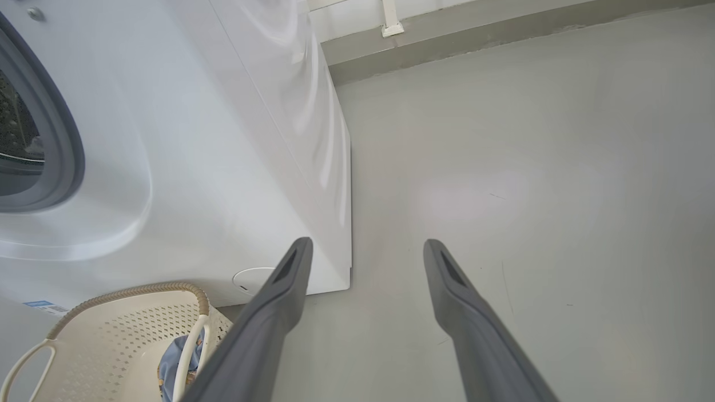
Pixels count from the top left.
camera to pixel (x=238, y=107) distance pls About 21 centimeters
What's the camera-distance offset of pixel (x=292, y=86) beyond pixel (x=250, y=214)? About 5 centimeters
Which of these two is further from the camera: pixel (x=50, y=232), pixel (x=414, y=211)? Pixel (x=414, y=211)
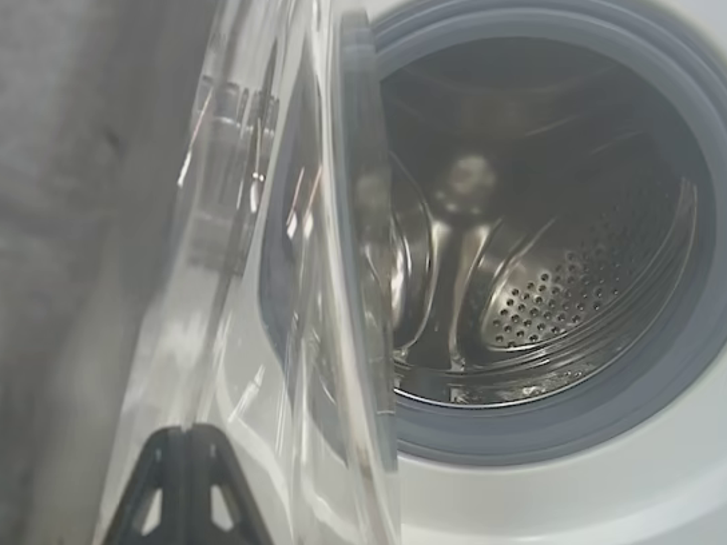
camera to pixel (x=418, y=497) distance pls About 55 centimeters
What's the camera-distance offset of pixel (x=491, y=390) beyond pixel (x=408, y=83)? About 8 centimeters
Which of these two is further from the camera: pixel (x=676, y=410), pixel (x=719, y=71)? Pixel (x=676, y=410)
